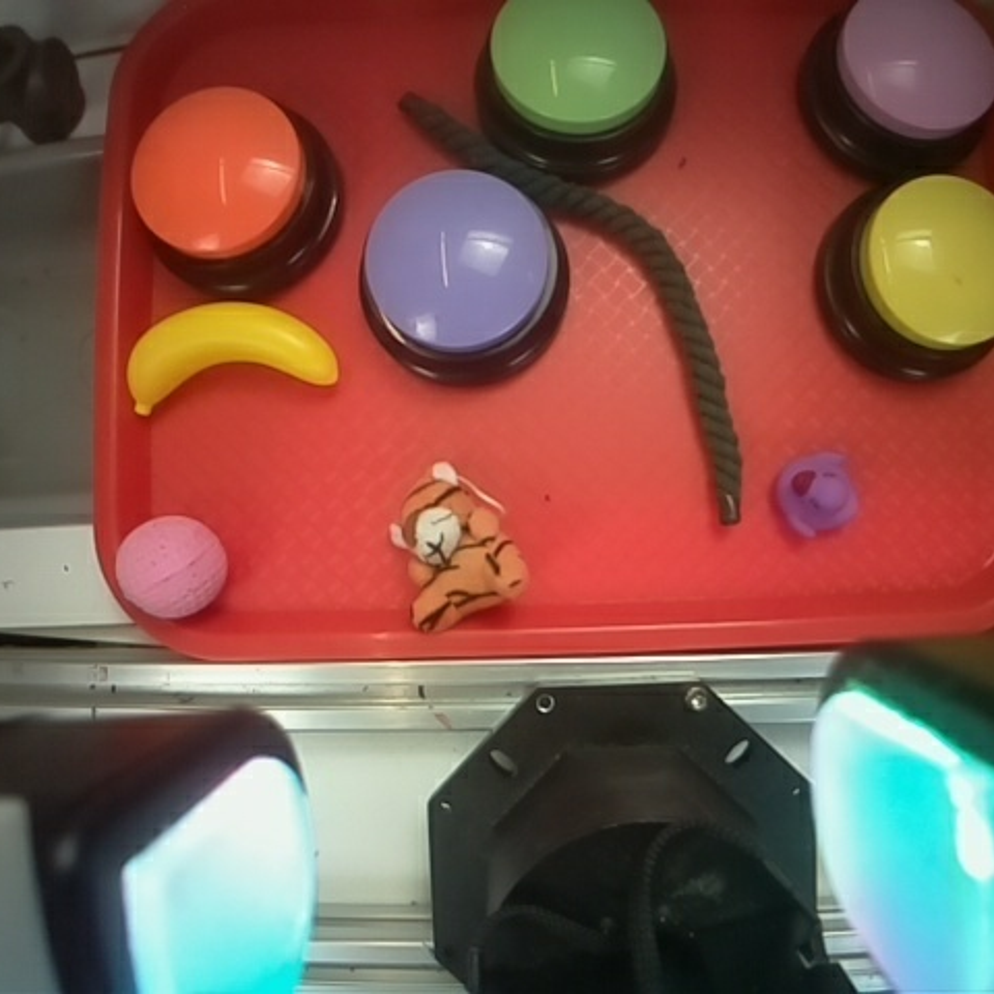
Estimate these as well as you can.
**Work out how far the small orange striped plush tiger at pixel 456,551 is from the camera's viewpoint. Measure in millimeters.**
about 271 mm

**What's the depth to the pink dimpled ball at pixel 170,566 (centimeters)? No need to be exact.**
about 27 cm

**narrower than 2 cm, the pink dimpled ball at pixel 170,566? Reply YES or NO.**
NO

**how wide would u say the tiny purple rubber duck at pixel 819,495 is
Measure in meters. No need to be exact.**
about 0.03 m

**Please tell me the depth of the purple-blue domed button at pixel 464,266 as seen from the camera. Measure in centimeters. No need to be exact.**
about 26 cm

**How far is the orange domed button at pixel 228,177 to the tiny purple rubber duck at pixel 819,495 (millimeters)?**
about 274 mm

